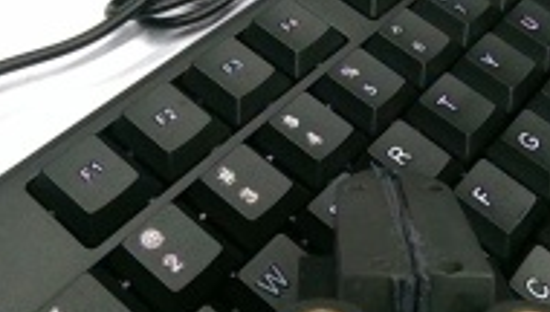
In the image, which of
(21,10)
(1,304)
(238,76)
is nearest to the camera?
(1,304)

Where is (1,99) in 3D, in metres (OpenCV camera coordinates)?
(-0.065, -0.013, 0.158)

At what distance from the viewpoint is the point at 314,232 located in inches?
4.74

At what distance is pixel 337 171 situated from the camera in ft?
0.428

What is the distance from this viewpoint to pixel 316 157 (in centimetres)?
12.7

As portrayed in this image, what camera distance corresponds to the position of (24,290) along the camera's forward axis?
112mm

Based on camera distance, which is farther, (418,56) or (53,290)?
(418,56)

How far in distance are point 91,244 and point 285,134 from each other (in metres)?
0.043

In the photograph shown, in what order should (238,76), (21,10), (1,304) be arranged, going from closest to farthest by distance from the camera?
(1,304), (238,76), (21,10)

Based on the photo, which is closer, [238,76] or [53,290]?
[53,290]

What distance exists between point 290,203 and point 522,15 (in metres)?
0.082

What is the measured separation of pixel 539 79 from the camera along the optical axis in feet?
0.492

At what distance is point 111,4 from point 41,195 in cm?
7.3

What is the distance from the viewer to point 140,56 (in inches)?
6.64

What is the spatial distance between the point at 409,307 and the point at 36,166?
8.7cm

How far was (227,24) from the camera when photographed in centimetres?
15.1

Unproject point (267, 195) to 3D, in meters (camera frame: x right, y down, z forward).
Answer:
(-0.001, 0.008, 0.122)

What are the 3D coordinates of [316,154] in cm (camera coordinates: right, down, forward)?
(0.9, 0.0, 12.7)

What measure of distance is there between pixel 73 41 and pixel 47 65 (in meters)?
0.013

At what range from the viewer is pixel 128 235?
0.115 meters

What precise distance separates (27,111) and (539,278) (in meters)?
0.122

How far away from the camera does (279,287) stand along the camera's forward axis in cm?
11.1
